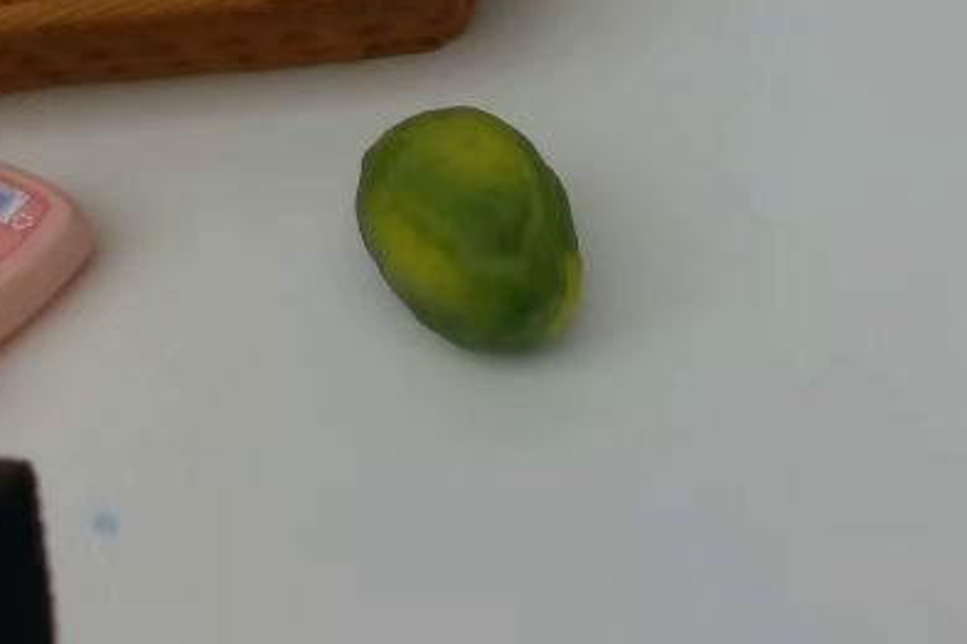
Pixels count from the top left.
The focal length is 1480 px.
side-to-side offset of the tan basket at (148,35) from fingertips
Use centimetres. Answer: Left 12.9 cm.
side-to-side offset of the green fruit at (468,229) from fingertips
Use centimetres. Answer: Left 1.5 cm.
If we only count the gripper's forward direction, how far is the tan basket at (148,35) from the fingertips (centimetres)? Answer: Approx. 39.7 cm.
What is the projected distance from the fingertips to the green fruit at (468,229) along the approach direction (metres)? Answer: Approx. 0.283 m.
